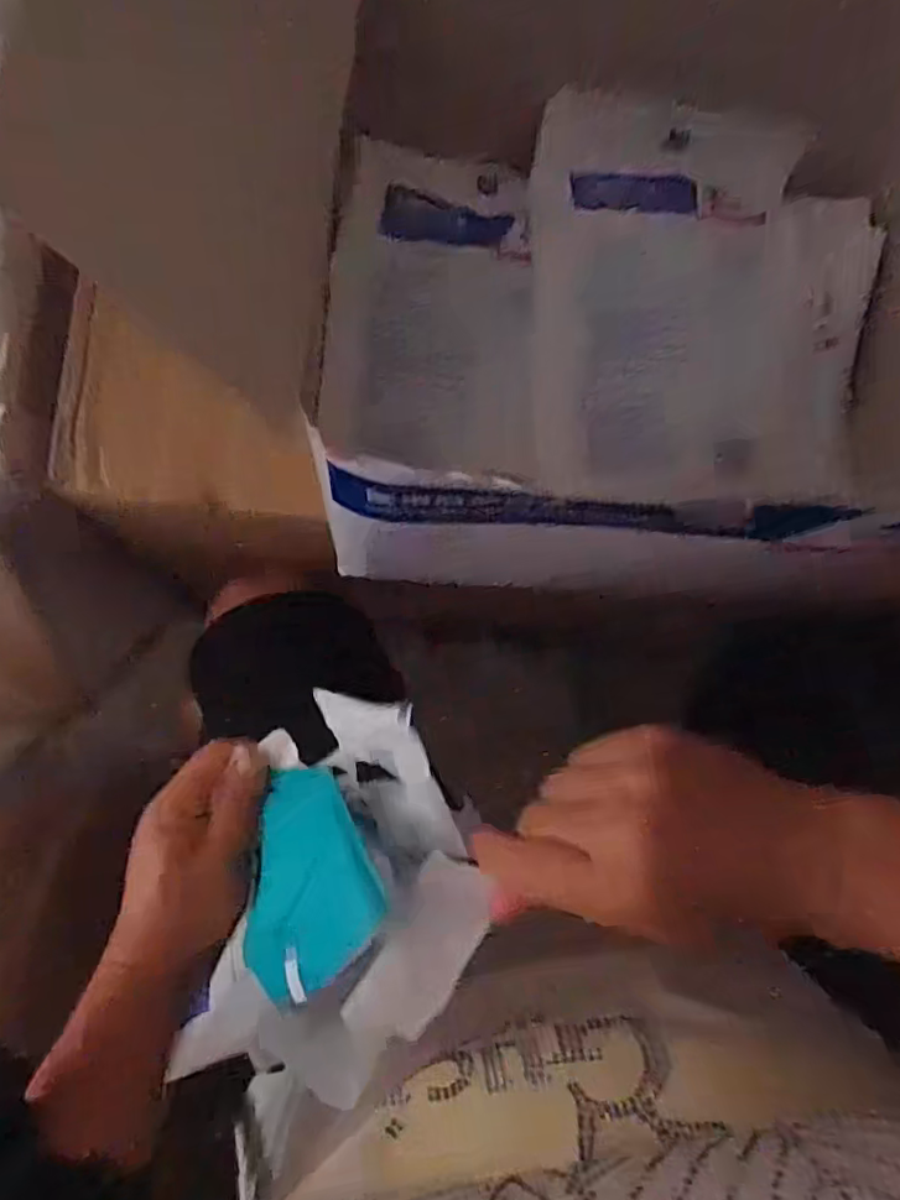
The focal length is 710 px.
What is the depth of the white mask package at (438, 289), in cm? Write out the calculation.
Opposite edges: (430, 156), (430, 474)
Physical size ≈ 14.3 cm
Apparent size = 474 − 156 = 318 px
Depth = focal length × physical size ÷ apparent size = 710 × 14.3 ÷ 318 = 31.9 cm
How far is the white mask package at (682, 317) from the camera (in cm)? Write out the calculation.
Opposite edges: (667, 100), (604, 491)
Physical size ≈ 18.3 cm
Apparent size = √((667 − 604)² + (491 − 100)²) = 396 px
Depth = focal length × physical size ÷ apparent size = 710 × 18.3 ÷ 396 = 32.8 cm
